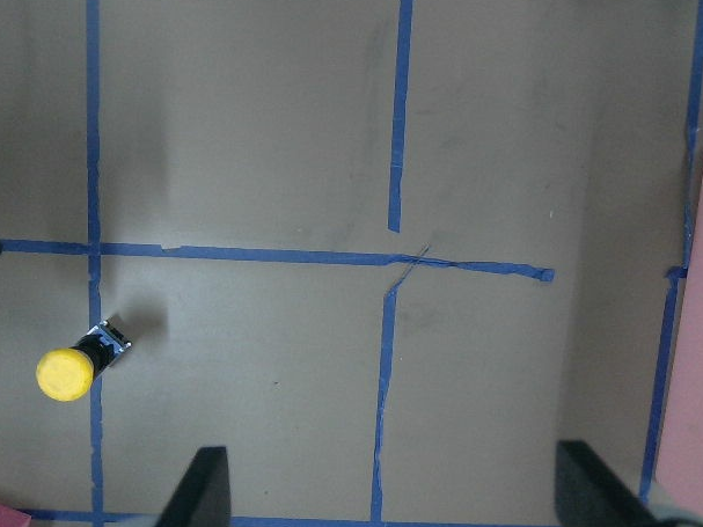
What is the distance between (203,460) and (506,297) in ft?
1.174

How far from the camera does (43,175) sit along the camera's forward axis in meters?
0.426

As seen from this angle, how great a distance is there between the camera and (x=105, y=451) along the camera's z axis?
46.0cm

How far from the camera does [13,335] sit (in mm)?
444

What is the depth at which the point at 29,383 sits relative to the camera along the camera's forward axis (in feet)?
1.477

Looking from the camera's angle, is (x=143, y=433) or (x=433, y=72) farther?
(x=143, y=433)

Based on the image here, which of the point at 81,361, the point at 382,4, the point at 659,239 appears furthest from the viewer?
the point at 659,239

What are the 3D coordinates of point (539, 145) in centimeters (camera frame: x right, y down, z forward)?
(15.1, -9.5, 43.4)

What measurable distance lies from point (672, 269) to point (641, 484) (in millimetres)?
194

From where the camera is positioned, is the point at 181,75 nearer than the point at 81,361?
No

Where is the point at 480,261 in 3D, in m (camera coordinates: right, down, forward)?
(0.106, -0.002, 0.446)

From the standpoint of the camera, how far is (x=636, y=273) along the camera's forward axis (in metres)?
0.452

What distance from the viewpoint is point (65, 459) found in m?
0.460

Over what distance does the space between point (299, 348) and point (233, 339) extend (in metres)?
0.056

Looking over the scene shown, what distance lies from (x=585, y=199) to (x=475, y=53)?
5.83 inches

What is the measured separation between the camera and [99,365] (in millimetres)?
395

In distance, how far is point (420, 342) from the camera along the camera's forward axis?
0.454m

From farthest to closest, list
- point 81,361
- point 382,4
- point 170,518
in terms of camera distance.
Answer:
point 382,4 > point 81,361 > point 170,518

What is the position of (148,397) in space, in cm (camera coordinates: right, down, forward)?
(-17.2, 11.4, 45.5)

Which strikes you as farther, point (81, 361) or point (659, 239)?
point (659, 239)

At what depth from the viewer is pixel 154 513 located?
469 mm

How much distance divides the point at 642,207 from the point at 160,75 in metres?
0.403

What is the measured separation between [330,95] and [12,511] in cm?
44.8
